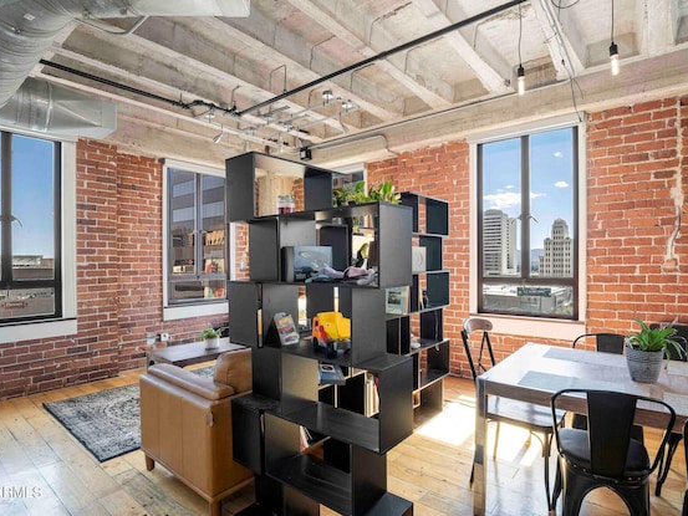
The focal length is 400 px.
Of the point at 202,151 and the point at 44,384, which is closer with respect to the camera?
the point at 44,384

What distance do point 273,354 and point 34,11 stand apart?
6.63 ft

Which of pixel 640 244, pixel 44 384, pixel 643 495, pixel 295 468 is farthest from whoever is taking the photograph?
pixel 44 384

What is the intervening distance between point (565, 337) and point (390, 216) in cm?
301

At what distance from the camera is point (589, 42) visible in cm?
346

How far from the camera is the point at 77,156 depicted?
463cm

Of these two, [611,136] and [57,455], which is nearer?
[57,455]

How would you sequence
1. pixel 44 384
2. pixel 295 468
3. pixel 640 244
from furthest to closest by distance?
pixel 44 384
pixel 640 244
pixel 295 468

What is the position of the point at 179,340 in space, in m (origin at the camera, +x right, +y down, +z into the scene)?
(-2.30, 1.15, 5.65)

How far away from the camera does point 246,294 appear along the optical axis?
228 centimetres

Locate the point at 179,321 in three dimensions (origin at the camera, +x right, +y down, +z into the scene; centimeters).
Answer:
(-232, 89, 568)

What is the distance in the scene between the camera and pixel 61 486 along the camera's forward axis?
2.59 meters

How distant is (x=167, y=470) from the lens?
2685 mm

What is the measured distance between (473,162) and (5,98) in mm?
4181

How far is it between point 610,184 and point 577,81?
3.29 feet

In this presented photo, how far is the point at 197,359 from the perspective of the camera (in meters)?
3.73

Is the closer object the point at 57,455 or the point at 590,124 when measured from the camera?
the point at 57,455

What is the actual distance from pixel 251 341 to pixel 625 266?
3422 mm

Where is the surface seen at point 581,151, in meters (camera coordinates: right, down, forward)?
(2.32, -1.04, 3.84)

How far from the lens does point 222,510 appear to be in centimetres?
236

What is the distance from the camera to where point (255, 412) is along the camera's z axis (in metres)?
2.15

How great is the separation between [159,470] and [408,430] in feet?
6.20

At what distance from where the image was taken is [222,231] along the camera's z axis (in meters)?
6.29
